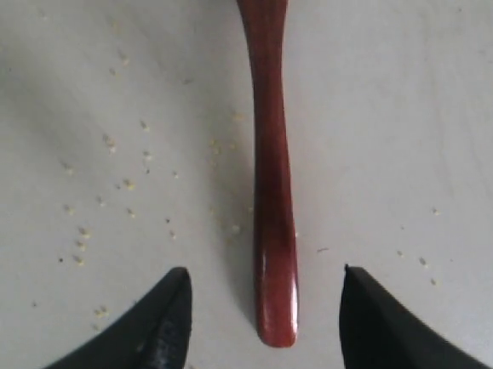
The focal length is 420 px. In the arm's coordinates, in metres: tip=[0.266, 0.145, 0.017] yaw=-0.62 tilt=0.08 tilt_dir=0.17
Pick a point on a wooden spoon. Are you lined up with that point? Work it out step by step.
Wooden spoon: at (264, 16)
Going straight down, the gripper lands at: (265, 269)
Gap right in the image ≈ -0.002 m
Gap up in the image ≈ 0.076 m
Image right, in the arm's axes = (cos(yaw), sin(yaw)) = (cos(-0.62), sin(-0.62)) = (0.814, -0.581)
Image up, in the arm's axes = (-sin(yaw), cos(yaw)) = (0.581, 0.814)
Move = gap right · image right + gap up · image up = -0.002 · (0.814, -0.581) + 0.076 · (0.581, 0.814) = (0.043, 0.063) m
Target = tip + move = (0.266, 0.145) + (0.043, 0.063) = (0.309, 0.208) m
Length of the move = √(0.043² + 0.063²) = 0.076 m
Lined up (within 0.02 m)? 0.076 ≥ 0.02, so no
